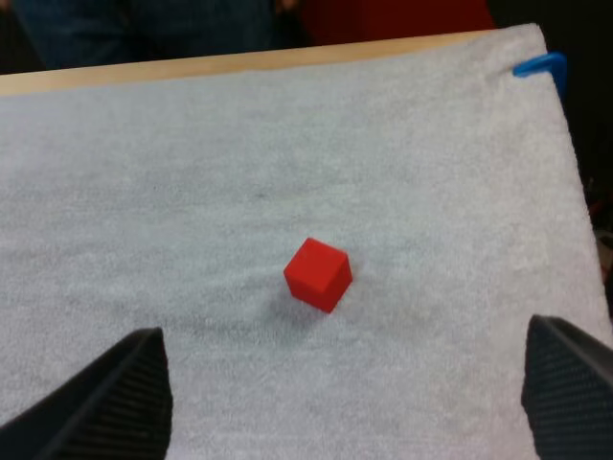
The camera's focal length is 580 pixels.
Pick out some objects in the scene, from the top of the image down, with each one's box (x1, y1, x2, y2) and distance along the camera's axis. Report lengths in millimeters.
- gray cloth: [0, 26, 611, 460], 510 mm
- blue clamp: [512, 52, 568, 99], 600 mm
- red cube: [284, 238, 352, 313], 462 mm

